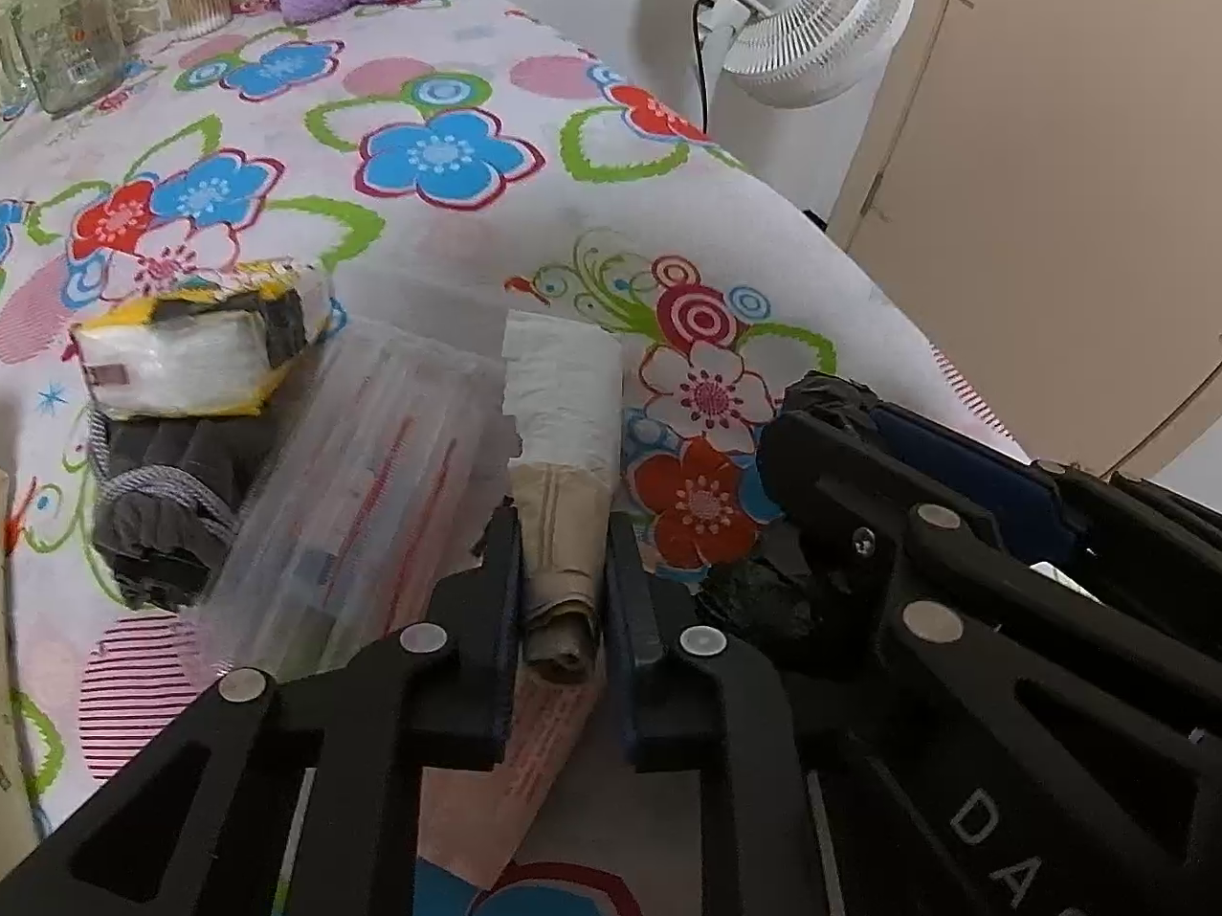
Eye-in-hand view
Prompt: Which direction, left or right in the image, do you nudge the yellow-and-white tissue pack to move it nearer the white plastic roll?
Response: right

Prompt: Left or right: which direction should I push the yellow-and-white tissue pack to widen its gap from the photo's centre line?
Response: left

